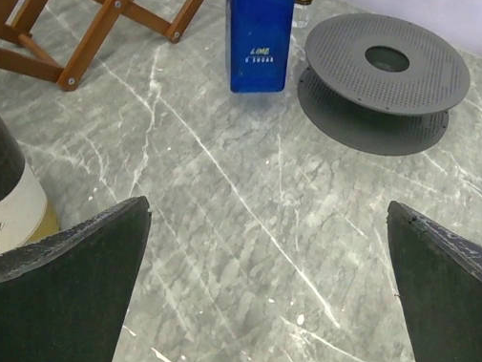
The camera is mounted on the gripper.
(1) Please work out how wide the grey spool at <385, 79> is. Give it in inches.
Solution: 6.5 in
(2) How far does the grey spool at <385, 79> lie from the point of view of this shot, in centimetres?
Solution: 46.3 cm
